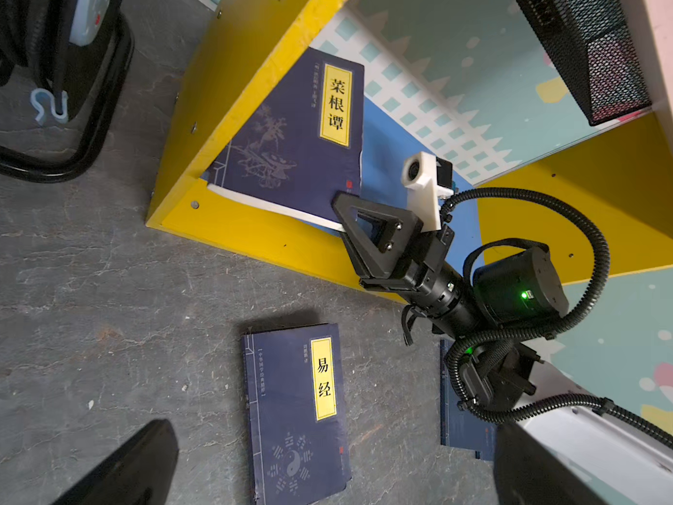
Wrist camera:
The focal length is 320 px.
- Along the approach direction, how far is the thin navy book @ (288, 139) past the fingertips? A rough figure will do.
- About 22 cm
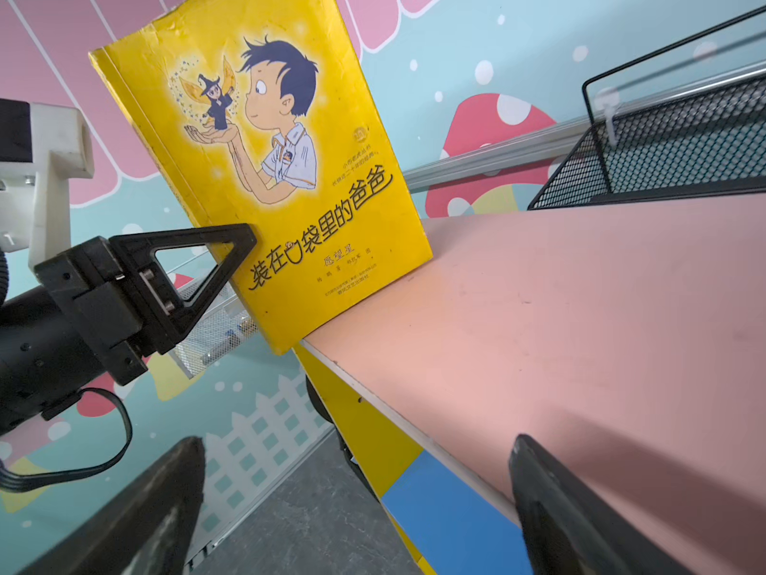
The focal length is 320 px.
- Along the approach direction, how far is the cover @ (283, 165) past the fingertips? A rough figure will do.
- About 18 cm
